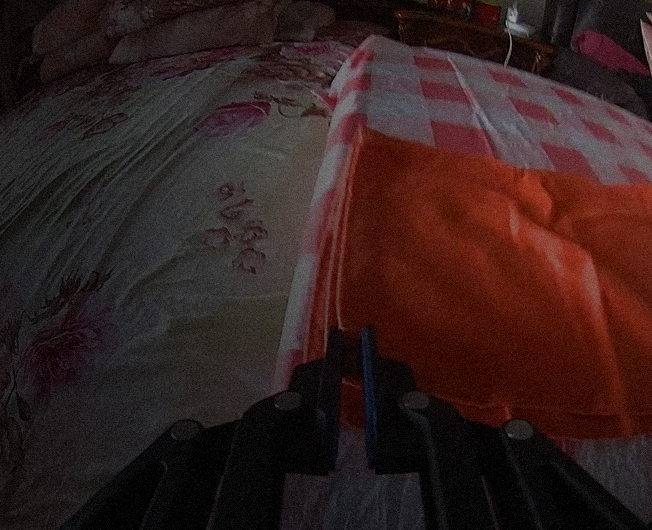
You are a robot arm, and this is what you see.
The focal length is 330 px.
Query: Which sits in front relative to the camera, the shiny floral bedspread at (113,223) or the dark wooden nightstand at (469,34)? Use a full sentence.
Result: Checking the shiny floral bedspread at (113,223) against the dark wooden nightstand at (469,34), the one with less depth is the shiny floral bedspread.
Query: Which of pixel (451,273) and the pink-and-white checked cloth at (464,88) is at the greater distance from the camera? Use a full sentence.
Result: For pixel (451,273) versus the pink-and-white checked cloth at (464,88), the deeper object is the pink-and-white checked cloth at (464,88).
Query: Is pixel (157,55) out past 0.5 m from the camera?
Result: Yes.
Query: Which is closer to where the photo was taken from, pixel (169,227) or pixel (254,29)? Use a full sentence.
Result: Comparing pixel (169,227) with pixel (254,29), the nearer to the camera is pixel (169,227).
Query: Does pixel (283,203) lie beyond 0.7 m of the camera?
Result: No.
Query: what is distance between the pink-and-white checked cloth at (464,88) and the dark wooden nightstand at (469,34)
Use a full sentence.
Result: The pink-and-white checked cloth at (464,88) and the dark wooden nightstand at (469,34) are 0.778 m apart.
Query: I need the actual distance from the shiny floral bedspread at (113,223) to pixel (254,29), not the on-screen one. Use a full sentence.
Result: distance from the shiny floral bedspread at (113,223) to pixel (254,29) is roughly 0.803 m
